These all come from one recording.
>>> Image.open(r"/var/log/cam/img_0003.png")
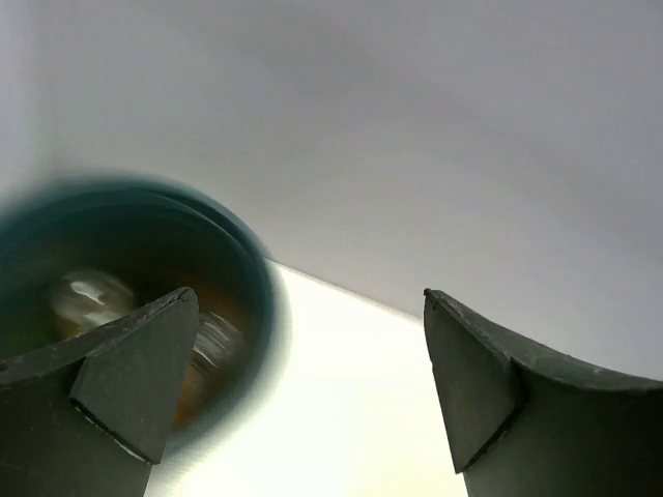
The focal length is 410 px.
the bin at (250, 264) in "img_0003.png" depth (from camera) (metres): 0.34
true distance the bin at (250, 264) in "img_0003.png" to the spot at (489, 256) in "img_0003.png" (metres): 0.39
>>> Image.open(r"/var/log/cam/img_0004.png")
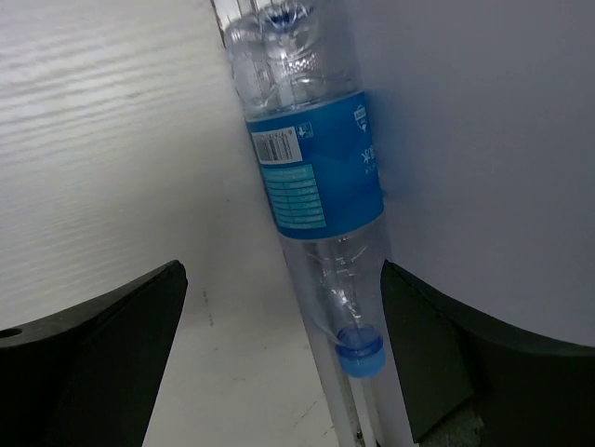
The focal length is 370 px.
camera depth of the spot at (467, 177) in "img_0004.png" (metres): 0.15
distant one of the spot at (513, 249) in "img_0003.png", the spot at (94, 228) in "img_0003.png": spot at (513, 249) in "img_0003.png"
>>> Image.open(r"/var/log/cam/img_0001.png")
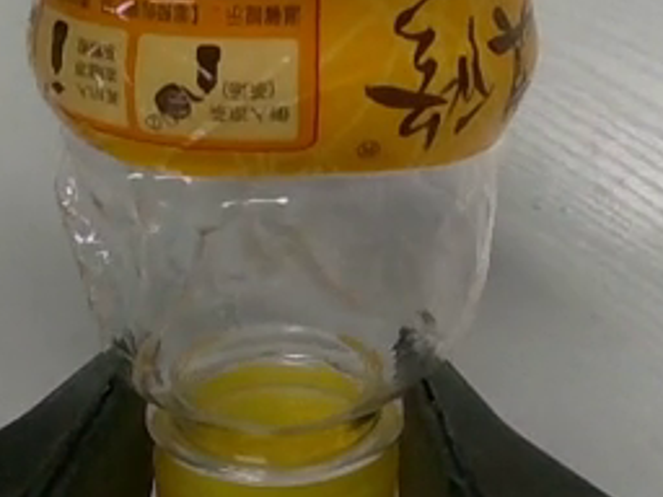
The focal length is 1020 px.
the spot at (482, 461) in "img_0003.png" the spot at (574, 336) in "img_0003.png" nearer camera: spot at (482, 461) in "img_0003.png"
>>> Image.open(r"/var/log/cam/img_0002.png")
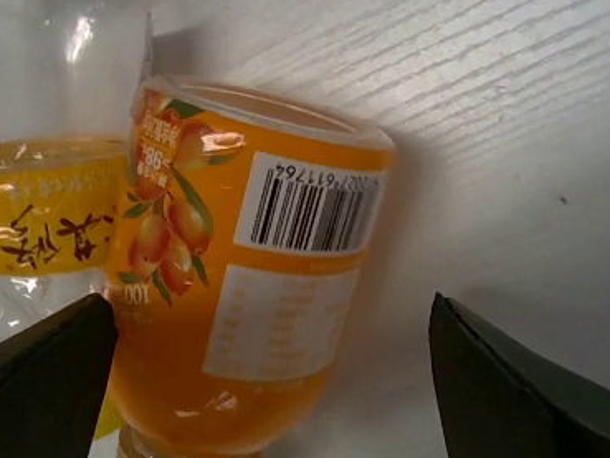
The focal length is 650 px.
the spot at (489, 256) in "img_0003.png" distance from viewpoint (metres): 0.59
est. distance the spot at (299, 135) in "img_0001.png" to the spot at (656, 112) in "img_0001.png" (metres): 0.26
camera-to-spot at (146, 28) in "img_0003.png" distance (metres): 0.39
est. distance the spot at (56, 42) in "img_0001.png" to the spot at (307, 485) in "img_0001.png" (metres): 0.06
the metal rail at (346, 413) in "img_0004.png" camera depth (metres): 0.29
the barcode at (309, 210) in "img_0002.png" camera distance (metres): 0.13
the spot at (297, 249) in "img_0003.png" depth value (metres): 0.63
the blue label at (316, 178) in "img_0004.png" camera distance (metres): 0.18
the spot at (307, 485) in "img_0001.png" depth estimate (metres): 0.12
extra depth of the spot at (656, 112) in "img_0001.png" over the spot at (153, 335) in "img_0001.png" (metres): 0.22
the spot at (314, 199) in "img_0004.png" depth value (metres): 0.18
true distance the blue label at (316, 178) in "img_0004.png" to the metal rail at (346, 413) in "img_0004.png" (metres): 0.21
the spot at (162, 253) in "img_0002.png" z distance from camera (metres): 0.14
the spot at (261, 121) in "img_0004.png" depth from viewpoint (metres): 0.18
